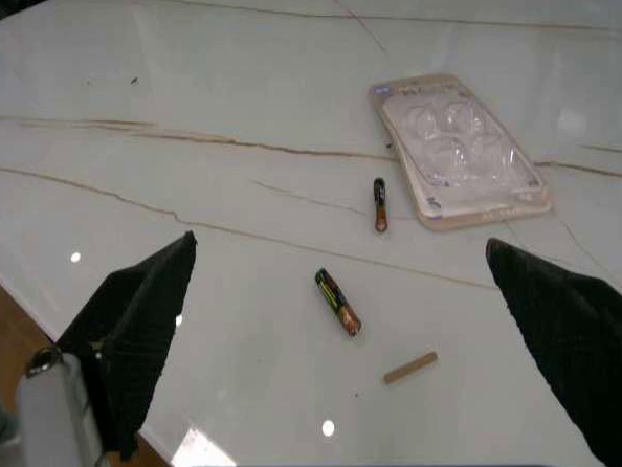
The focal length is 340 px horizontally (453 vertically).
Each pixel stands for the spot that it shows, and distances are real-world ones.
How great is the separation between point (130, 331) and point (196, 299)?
0.17 m

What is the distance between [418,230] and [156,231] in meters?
0.22

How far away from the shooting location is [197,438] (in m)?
0.19

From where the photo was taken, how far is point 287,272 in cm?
25.5

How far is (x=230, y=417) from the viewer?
7.73 inches

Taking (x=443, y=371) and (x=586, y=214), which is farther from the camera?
(x=586, y=214)

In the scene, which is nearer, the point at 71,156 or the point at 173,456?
the point at 173,456

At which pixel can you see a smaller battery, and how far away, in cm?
[378,205], 27.7 cm

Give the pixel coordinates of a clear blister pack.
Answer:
(456, 148)

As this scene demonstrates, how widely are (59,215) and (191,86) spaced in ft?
0.66

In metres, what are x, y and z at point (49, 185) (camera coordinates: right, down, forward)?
(-0.268, -0.037, 0.338)

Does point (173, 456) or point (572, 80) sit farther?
point (572, 80)

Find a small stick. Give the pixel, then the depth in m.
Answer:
(409, 369), 0.206 m

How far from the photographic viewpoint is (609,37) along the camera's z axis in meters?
0.44

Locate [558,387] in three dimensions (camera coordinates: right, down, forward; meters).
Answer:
(0.064, 0.030, 0.088)

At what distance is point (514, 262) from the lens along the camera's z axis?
0.10 metres

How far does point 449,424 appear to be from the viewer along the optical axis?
0.19m

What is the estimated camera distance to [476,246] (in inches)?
10.14

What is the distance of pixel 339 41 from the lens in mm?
486

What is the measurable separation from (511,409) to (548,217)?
0.14 m
